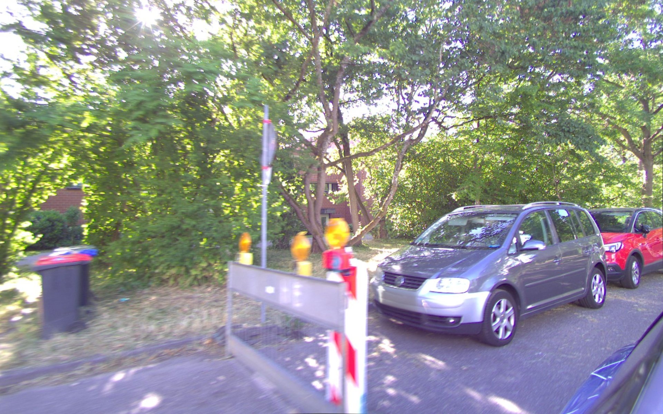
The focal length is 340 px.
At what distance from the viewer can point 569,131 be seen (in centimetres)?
893

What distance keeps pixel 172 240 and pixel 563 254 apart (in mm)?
6139

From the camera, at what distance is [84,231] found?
10063mm

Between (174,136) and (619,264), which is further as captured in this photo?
(619,264)

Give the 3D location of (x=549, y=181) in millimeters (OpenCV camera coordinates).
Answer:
(10175, -946, 15653)

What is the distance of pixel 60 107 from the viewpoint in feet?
14.9

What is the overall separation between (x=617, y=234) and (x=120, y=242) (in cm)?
1015

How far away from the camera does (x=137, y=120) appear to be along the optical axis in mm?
4427

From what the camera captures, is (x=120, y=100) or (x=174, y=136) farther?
(x=174, y=136)

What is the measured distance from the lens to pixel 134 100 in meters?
4.20

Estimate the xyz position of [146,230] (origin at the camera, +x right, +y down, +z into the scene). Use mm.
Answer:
(-3239, 469, 6145)

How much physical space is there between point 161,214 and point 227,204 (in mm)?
1162

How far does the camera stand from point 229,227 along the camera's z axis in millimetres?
5844

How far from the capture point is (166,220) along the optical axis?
5418 mm

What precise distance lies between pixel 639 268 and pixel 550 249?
11.8 ft

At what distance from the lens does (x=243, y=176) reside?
6149 mm

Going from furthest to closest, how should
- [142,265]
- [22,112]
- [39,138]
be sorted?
1. [142,265]
2. [39,138]
3. [22,112]

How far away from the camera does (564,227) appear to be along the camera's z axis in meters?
4.97

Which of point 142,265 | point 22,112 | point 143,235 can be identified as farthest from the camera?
point 142,265

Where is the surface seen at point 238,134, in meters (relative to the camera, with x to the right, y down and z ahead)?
(-1.21, -0.90, 4.65)

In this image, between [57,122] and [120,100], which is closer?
[120,100]

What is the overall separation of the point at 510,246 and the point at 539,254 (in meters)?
0.56

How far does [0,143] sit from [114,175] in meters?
2.87
